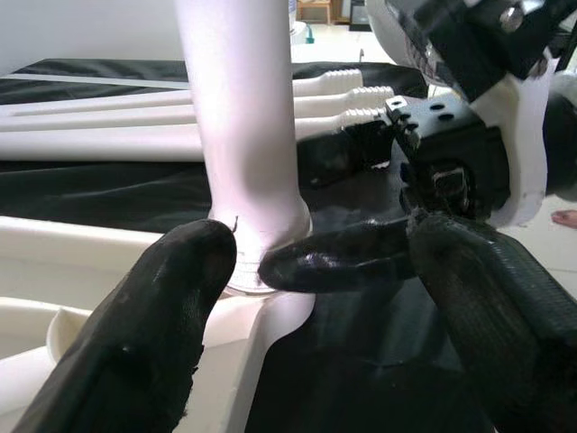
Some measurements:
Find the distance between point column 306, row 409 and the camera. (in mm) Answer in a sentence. The photo places point column 306, row 409 at a depth of 160 millimetres.
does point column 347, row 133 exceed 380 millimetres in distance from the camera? No
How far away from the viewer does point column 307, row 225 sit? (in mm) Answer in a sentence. The scene depth at point column 307, row 225 is 176 millimetres.
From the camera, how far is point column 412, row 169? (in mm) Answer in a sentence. Relative to the camera, point column 412, row 169 sits at a depth of 150 millimetres.
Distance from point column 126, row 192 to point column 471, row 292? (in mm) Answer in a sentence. The direct distance between point column 471, row 292 and point column 126, row 192 works out to 273 millimetres.
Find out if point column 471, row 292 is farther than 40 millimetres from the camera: Yes
